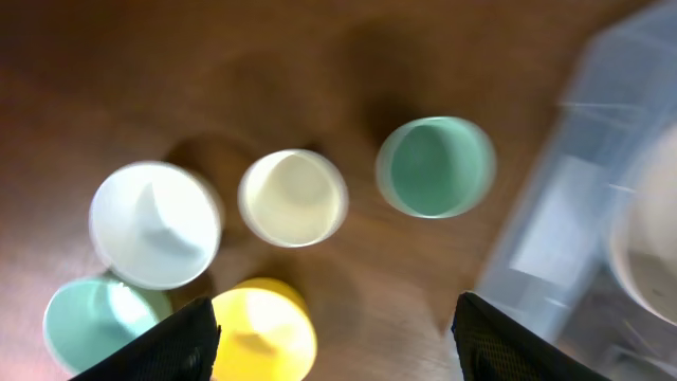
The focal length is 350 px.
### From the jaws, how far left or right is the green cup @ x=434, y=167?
Best guess: 9.1 cm to the right.

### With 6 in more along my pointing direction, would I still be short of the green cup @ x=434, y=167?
yes

